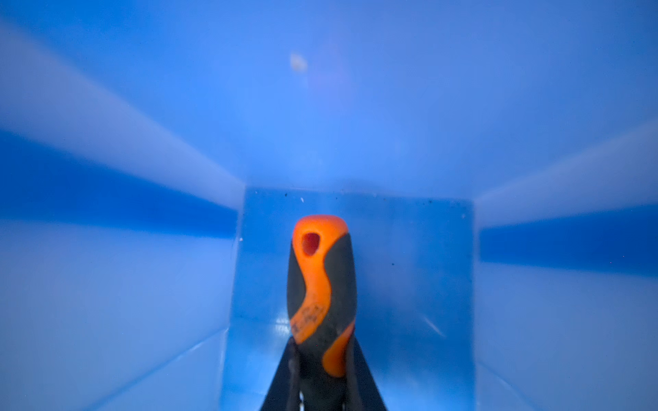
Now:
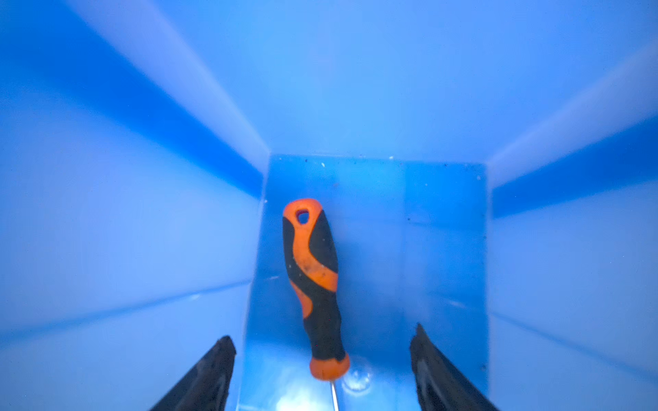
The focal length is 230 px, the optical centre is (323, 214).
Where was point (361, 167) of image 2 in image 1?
[343, 202]
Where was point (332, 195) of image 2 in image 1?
hidden
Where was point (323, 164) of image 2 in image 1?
[302, 200]
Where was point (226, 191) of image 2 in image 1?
[189, 245]
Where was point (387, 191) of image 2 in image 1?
[371, 228]
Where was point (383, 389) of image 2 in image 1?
out of view
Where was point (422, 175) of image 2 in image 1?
[407, 212]
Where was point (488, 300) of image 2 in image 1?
[474, 348]
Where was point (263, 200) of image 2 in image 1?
[238, 238]
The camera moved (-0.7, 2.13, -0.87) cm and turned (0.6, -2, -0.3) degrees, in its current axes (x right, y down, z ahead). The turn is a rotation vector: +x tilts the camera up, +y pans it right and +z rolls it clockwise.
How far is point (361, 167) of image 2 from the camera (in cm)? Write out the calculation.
Same point in image 1: (343, 202)
Lens distortion: small
Corrected for the turn = (343, 202) rotated by (-0.6, 2, 0.3) degrees = (351, 205)
Parallax in y = 205 - 167 = 38 px
Pixels from centre = 205 - 214 = -9 px
Depth = (focal length · move down - pixels from centre · move ahead) / parallax = (230 · 2.13 - (-9) · (-0.87)) / 38 = (489.9 - 7.83) / 38 = 482.07 / 38 = 12.7 cm
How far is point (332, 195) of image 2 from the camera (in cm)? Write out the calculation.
Same point in image 1: hidden, so can't triangulate
Depth ≈ 13.7 cm
